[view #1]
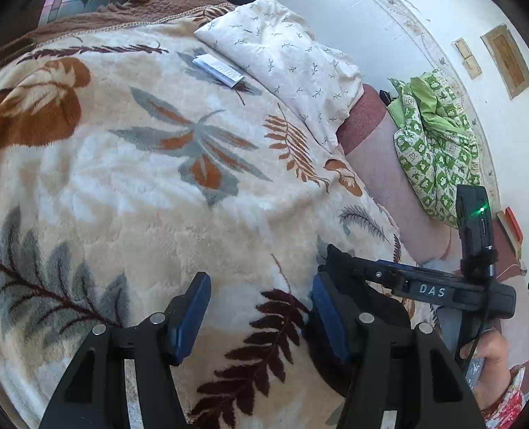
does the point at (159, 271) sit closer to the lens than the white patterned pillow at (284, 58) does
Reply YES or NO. YES
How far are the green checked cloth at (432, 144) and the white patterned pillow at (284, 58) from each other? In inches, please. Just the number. 19.7
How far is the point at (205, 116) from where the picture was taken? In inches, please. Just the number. 8.7
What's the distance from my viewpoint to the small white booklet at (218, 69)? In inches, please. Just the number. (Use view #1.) 11.1
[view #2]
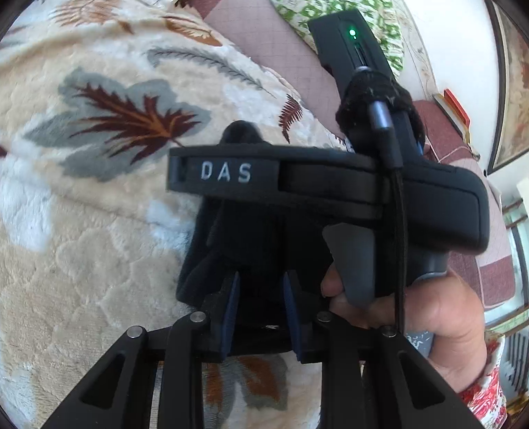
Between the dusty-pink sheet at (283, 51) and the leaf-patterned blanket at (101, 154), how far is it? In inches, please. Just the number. 19.7
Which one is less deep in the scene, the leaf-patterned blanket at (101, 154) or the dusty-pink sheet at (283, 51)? leaf-patterned blanket
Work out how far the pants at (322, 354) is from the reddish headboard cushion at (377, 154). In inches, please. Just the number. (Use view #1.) 21.2
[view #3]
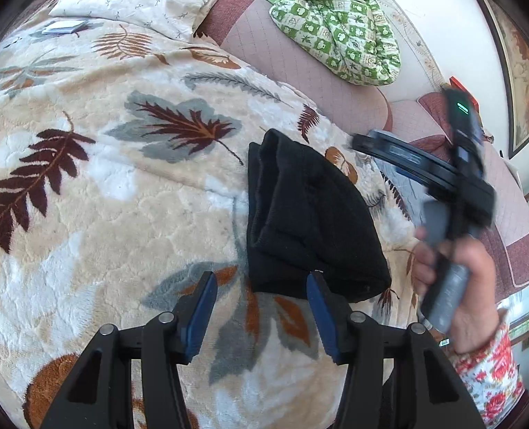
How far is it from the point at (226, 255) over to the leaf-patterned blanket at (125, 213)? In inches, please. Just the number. 3.4
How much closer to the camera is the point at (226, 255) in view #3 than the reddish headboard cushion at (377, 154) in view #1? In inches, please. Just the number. 14.2
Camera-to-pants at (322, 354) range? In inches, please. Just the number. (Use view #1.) 6.8
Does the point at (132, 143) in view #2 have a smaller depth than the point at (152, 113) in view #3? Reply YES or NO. YES
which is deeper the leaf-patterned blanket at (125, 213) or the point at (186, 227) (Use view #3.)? point at (186, 227)
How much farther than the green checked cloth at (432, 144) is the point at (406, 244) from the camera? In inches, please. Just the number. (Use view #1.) 7.3
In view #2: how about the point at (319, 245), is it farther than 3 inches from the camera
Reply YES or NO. YES
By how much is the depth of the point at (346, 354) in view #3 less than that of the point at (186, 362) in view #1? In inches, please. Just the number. 1.4
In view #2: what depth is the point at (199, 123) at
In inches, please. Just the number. 7.5
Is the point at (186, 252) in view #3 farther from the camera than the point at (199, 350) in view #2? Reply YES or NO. YES
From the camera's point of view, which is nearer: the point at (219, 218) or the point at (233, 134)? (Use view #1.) point at (219, 218)
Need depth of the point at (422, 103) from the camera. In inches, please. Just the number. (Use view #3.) 30.2
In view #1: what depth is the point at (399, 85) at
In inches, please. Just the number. 17.7
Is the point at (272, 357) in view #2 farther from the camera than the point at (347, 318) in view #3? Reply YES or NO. YES
